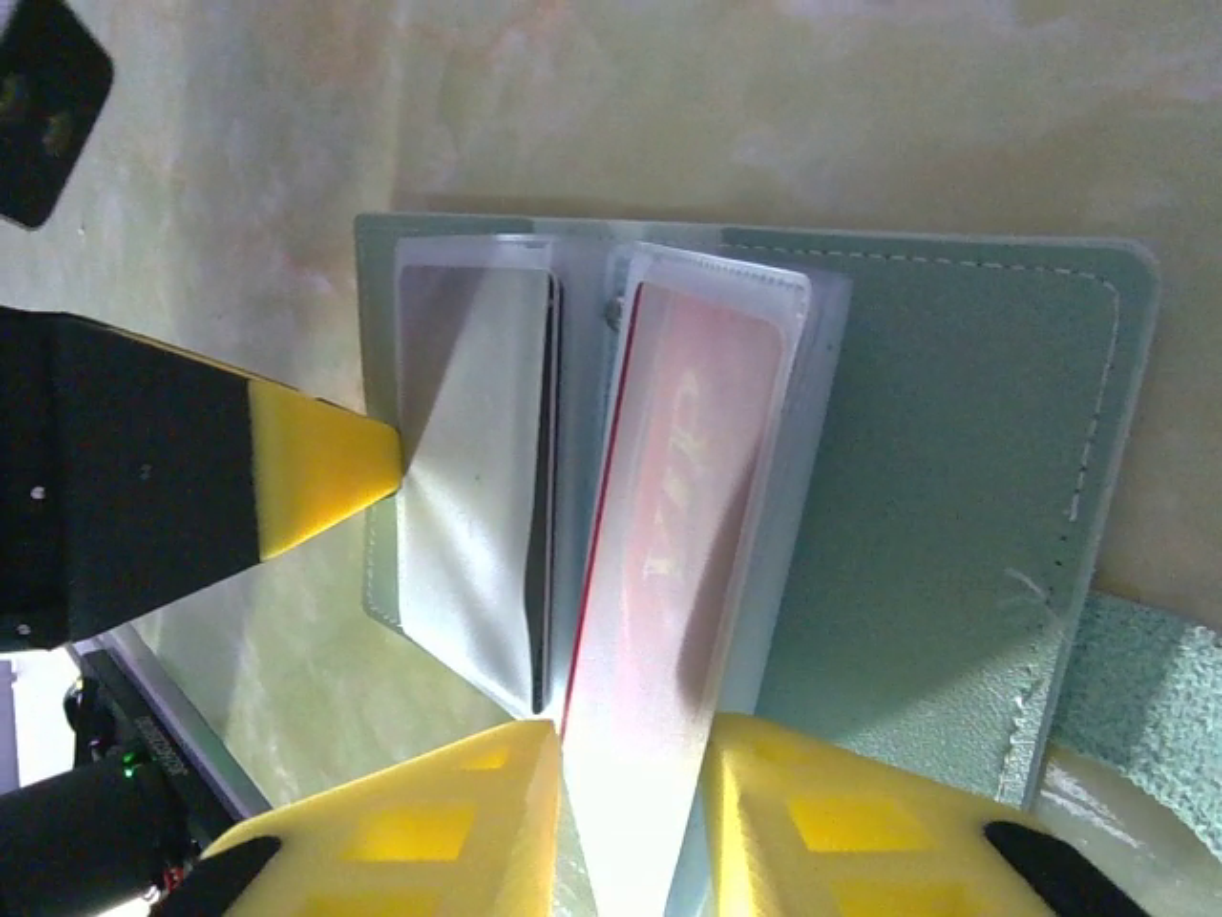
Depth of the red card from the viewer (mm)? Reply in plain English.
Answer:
The range from the camera to the red card is 107 mm.
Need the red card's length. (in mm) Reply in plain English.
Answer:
The length of the red card is about 84 mm.
